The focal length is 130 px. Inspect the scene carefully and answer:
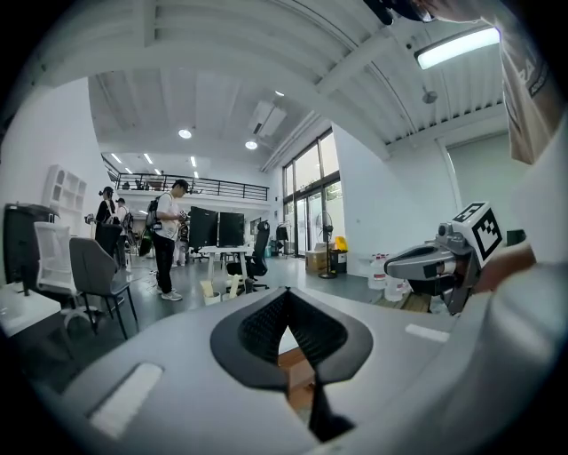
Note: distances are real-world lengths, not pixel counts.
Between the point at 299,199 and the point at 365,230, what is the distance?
293.9 cm

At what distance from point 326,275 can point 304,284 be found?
60.2 cm

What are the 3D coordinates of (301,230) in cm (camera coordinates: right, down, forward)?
(59.0, 17.9, 488.8)

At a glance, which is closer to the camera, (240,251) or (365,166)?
(240,251)

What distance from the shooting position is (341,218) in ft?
11.42

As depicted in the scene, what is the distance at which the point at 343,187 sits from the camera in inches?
120.41

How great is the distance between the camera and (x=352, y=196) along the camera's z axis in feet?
9.29

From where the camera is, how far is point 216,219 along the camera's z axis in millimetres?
1613

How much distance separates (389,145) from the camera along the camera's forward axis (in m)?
2.01

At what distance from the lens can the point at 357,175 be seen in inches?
107.23

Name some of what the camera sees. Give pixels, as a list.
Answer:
- brown cabinet [296,378]

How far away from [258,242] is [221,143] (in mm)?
5667

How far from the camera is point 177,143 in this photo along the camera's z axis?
4263 millimetres

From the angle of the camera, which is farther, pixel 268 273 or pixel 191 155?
pixel 191 155

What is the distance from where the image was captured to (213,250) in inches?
50.28

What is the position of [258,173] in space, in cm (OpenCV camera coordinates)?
(-133.1, -261.7, 643.6)

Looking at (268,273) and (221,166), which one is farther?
(221,166)

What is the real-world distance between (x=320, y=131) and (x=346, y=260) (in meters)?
4.17
